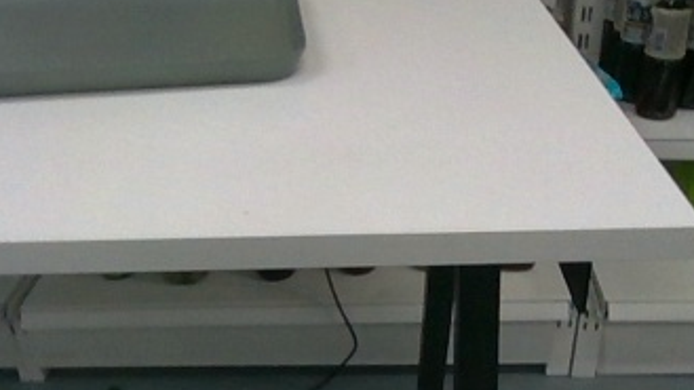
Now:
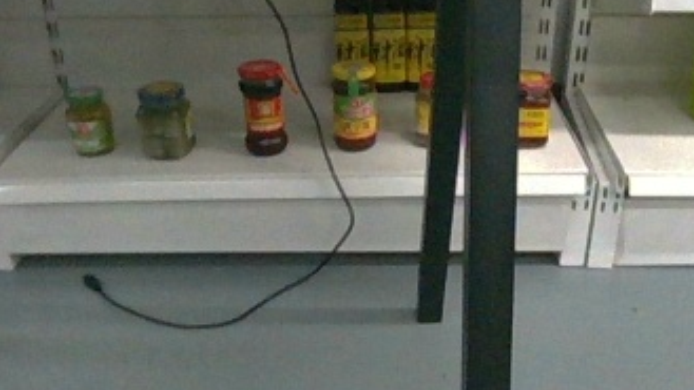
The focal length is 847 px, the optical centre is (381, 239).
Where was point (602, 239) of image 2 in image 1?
[585, 352]
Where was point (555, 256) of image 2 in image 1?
[542, 367]
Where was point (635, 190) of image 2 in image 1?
[615, 315]
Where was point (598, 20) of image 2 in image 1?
hidden
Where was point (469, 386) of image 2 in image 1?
out of view
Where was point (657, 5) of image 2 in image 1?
hidden
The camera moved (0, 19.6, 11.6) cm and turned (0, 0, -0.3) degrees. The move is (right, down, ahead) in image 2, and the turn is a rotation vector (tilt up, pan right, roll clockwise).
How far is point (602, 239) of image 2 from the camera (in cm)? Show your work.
In image 1: (585, 352)
Lens distortion: small
Without the rotation = (585, 352) rotated by (0, 0, 0.3) degrees = (584, 353)
Shift in y = 353 − 239 = 114 px
Pixels from centre = 353 − 239 = 114 px
Depth = (focal length × move down − pixels from centre × move ahead) / shift = (847 × 19.6 − 114 × 11.6) / 114 = (16601.2 − 1322.4) / 114 = 15278.8 / 114 = 134.0 cm
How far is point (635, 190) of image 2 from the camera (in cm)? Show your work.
In image 1: (615, 315)
Lens distortion: small
Without the rotation = (615, 315) rotated by (0, 0, 0.3) degrees = (615, 316)
Shift in y = 316 − 190 = 126 px
Pixels from centre = 316 − 239 = 77 px
Depth = (focal length × move down − pixels from centre × move ahead) / shift = (847 × 19.6 − 77 × 11.6) / 126 = (16601.2 − 893.2) / 126 = 15708 / 126 = 124.7 cm
